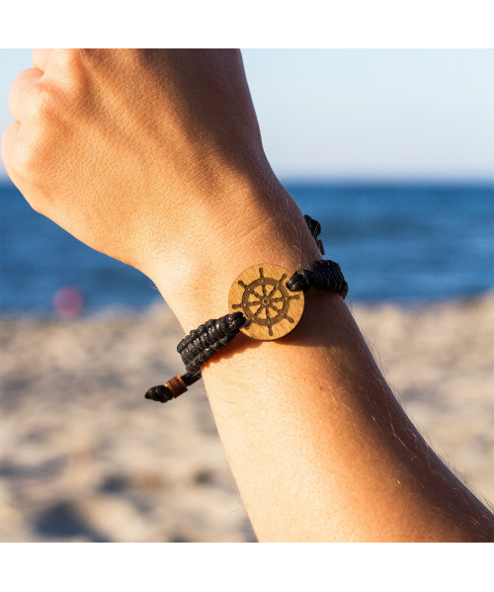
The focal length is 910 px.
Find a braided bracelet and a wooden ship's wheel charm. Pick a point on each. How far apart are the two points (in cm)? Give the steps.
Braided bracelet: at (254, 312), depth ≈ 31.3 cm
Wooden ship's wheel charm: at (266, 301), depth ≈ 31.3 cm
Gap in the image plane ≈ 0.6 cm
Depth gap = 31.3 - 31.3 = 0.0 cm
Distance = sqrt(gap in the image plane^2 + depth gap^2) = sqrt(0.6^2 + 0.0^2) = 0.6 cm
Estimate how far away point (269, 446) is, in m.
0.288
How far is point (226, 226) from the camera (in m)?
0.312
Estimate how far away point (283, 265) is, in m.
0.313
